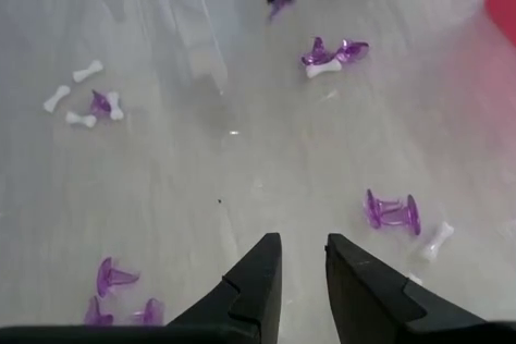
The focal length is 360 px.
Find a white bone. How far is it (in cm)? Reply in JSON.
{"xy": [445, 230], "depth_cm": 20.3}
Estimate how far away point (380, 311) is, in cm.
6.7
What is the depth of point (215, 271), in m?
0.213
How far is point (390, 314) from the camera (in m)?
0.063
